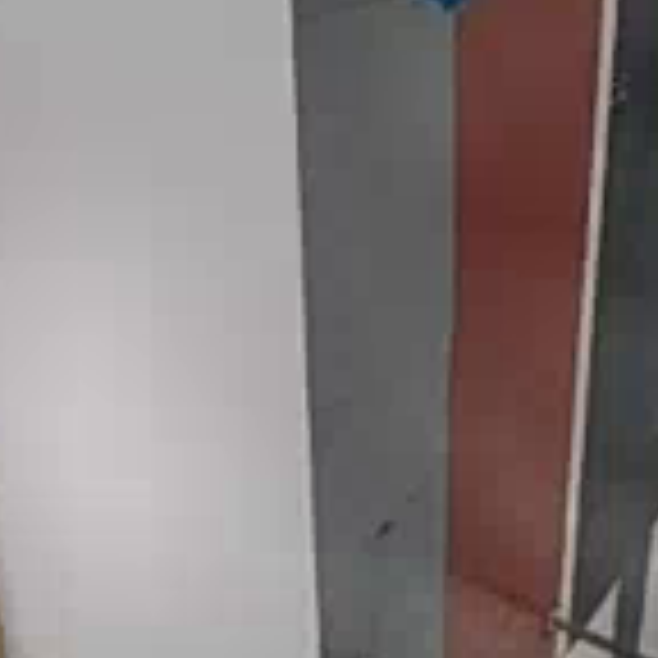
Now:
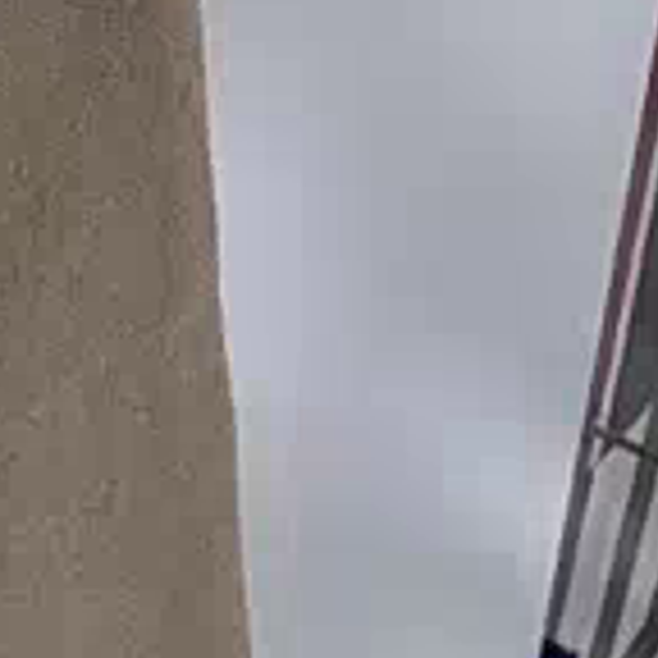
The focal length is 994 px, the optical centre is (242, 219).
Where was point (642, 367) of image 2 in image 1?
[602, 543]
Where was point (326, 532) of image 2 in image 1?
out of view
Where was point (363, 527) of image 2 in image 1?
out of view
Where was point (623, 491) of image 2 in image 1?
out of view
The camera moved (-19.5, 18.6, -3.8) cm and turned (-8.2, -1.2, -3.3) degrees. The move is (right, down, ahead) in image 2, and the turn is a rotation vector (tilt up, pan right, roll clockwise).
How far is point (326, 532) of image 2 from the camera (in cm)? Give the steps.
In image 1: out of view, so can't triangulate
Depth ≈ 48.9 cm
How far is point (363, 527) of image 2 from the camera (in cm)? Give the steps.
In image 1: out of view, so can't triangulate
Depth ≈ 51.5 cm
